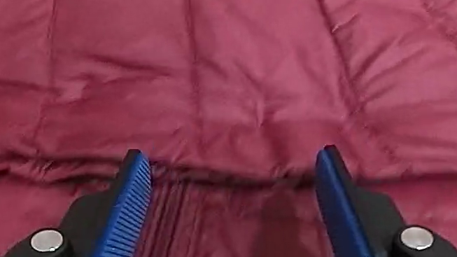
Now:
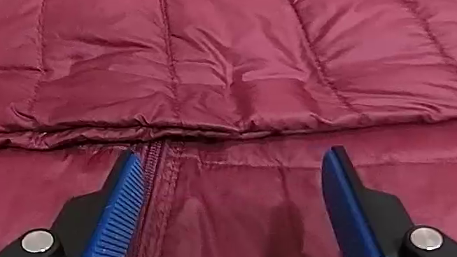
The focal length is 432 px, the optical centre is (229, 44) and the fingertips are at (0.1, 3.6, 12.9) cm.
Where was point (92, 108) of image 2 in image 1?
[106, 142]
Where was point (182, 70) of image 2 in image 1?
[209, 102]
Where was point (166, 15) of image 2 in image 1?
[192, 35]
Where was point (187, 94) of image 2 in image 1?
[214, 132]
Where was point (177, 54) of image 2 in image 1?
[203, 84]
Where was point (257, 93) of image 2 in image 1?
[292, 135]
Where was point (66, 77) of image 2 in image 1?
[76, 100]
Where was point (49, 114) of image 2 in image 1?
[55, 142]
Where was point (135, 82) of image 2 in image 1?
[156, 114]
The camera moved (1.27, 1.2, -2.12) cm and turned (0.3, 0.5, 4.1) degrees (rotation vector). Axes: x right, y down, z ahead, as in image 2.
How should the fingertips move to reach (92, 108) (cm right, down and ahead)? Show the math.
In image 1: (106, 142)
Lens distortion: small
Without the rotation = (106, 142) rotated by (-0.3, -0.5, -4.1) degrees = (109, 153)
Parallax in y = 153 - 108 = 45 px
Pixels from centre = 153 - 44 = 109 px
Depth = (focal length * move down - pixels from centre * move ahead) / parallax = (432 * 1.2 - 109 * (-2.12)) / 45 = (518.4 - (-231.08)) / 45 = 749.48 / 45 = 16.7 cm
Right of the camera ~ -5.5 cm
Down from the camera ~ 2.6 cm
Offset = (right, down, depth) - fingertips = (-5.5, 2.6, 16.7) - (0.1, 3.6, 12.9) = (-5.6, -1.0, 3.8) cm
Between the fingers? no
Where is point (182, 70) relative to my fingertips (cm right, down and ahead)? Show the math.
In image 1: (209, 102)
Lens distortion: small
Without the rotation = (209, 102) rotated by (-0.3, -0.5, -4.1) degrees = (209, 106)
Parallax in y = 106 - 70 = 36 px
Pixels from centre = 106 - 44 = 62 px
Depth = (focal length * move down - pixels from centre * move ahead) / parallax = (432 * 1.2 - 62 * (-2.12)) / 36 = (518.4 - (-131.44)) / 36 = 649.84 / 36 = 18.1 cm
Right of the camera = (x - centre x) * depth / focal length = (182 - 229) * 18.1 / 432 = -2.0 cm
Down from the camera = (y - centre y) * depth / focal length = (70 - 44) * 18.1 / 432 = 1.1 cm
Offset = (right, down, depth) - fingertips = (-2.0, 1.1, 18.1) - (0.1, 3.6, 12.9) = (-2.1, -2.5, 5.2) cm
Between the fingers? no
